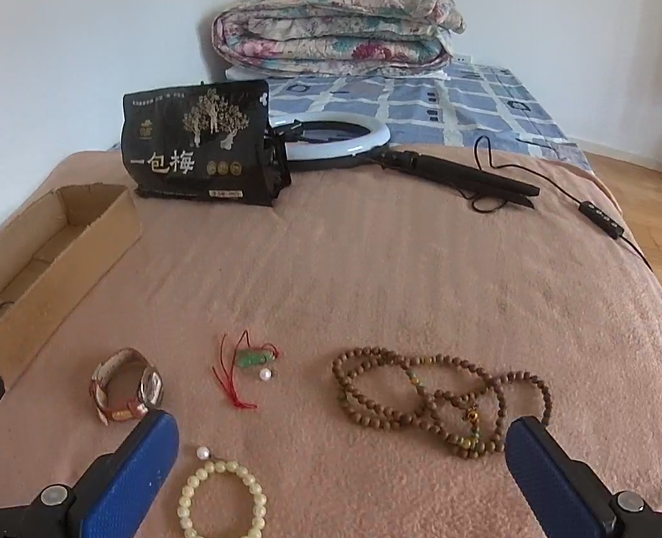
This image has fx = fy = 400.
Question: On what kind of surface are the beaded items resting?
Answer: They are resting on a soft, pinkish-brown fabric cover.

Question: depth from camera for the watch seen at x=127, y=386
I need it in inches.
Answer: 10.7 in

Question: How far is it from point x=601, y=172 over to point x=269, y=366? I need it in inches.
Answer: 63.9 in

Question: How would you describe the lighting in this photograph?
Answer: Bright, soft indoor light

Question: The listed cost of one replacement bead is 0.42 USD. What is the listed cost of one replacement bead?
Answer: 0.42 USD

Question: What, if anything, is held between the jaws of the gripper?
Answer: The gripper is not holding anything.

